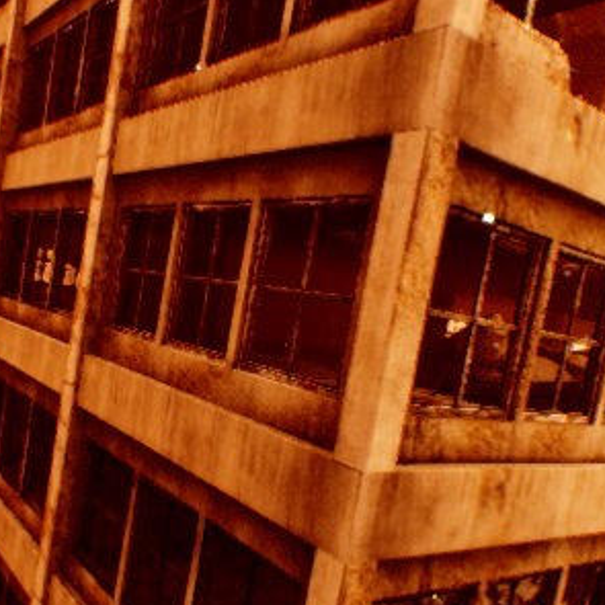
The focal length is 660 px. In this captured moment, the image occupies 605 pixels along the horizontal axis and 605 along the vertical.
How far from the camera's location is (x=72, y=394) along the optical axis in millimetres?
8180

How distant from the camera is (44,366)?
365 inches

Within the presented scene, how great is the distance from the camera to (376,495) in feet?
15.3

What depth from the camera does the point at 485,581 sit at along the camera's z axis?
5942 mm

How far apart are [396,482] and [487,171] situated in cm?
241

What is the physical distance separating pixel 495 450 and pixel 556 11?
6.85m

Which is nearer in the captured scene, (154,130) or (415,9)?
(415,9)

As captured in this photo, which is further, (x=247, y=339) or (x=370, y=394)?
(x=247, y=339)

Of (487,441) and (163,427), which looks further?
(163,427)

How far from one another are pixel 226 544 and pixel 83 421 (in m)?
3.87

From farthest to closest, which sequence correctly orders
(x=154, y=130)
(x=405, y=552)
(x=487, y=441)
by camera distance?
(x=154, y=130) → (x=487, y=441) → (x=405, y=552)

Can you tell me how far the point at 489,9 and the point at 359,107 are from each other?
1.07 m

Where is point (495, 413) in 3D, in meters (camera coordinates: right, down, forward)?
(1.58, 0.97, 5.83)

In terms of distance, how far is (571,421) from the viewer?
666 centimetres

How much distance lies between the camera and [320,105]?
17.8 ft

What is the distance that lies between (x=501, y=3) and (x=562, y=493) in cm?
678

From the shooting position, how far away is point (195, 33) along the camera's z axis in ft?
39.4

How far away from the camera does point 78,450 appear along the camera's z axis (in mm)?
8266

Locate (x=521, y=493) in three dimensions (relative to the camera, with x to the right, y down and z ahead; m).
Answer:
(1.84, 1.67, 5.91)

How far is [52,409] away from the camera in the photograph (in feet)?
30.0

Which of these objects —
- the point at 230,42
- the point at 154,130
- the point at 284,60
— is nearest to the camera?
the point at 284,60

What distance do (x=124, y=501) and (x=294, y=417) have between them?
7.77m

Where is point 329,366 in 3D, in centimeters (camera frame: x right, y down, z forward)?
(49, 145, 1459)
